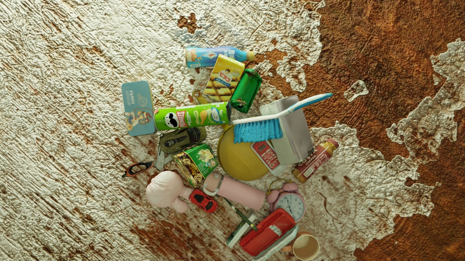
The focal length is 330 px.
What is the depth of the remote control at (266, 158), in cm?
105.6
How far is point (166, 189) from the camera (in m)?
1.031
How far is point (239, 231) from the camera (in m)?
1.073
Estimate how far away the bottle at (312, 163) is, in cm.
109.2
